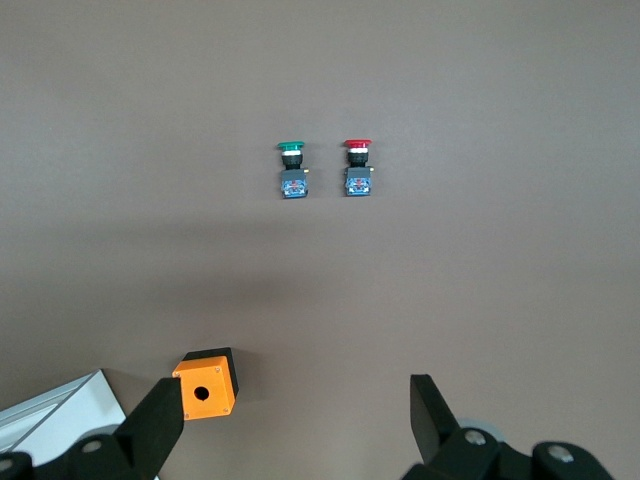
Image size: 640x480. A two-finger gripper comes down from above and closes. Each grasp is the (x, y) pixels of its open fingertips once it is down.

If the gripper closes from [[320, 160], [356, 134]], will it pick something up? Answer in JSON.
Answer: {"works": false, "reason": "slips"}

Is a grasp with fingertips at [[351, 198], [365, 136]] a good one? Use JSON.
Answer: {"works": true}

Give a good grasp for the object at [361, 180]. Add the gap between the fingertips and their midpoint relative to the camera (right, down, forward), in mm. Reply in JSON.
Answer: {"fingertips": [[338, 168], [378, 168]], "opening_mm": 58, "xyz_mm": [53, -106, 561]}

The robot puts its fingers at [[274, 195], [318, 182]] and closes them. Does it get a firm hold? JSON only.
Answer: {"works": true}

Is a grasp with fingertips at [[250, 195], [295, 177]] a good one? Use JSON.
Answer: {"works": false, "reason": "finger_hits_object"}

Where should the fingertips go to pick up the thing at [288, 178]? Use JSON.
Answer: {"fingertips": [[276, 172], [314, 168]]}

